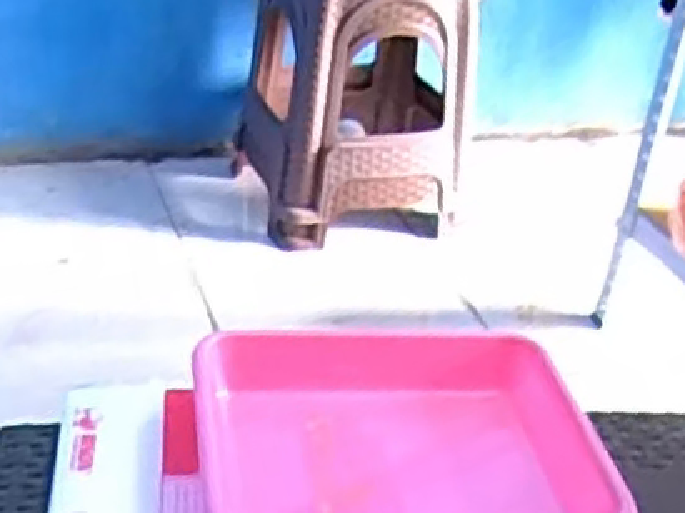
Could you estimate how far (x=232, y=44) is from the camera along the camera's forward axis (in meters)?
2.056

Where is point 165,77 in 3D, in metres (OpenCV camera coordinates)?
(-0.337, -0.342, 2.069)

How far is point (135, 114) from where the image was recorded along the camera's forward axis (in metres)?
2.089

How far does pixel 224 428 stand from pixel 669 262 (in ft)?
3.399

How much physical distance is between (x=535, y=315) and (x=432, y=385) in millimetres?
1056

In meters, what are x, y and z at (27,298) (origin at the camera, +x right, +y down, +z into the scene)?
(-0.469, 0.063, 1.622)

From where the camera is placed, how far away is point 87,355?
4.977 feet

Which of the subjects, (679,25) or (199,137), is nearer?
(679,25)

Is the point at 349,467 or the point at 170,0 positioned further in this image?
the point at 170,0

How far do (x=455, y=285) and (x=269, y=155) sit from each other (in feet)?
1.249

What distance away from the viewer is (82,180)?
2025mm

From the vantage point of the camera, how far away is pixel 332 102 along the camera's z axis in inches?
67.87

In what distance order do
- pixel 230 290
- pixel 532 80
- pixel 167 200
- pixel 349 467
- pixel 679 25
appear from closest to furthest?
pixel 349 467, pixel 679 25, pixel 230 290, pixel 167 200, pixel 532 80

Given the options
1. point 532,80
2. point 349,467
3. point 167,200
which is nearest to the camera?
point 349,467

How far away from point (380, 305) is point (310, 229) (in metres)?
0.191

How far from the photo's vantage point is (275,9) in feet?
6.229

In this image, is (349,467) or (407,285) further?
(407,285)

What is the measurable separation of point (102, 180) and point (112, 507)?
148.1 centimetres

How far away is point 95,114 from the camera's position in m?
2.071

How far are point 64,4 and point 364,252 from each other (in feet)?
2.331

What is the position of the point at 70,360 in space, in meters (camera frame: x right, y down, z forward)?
(-0.373, 0.143, 1.499)

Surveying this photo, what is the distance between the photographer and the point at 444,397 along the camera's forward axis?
675 millimetres

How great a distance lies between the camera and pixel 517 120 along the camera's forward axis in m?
2.417
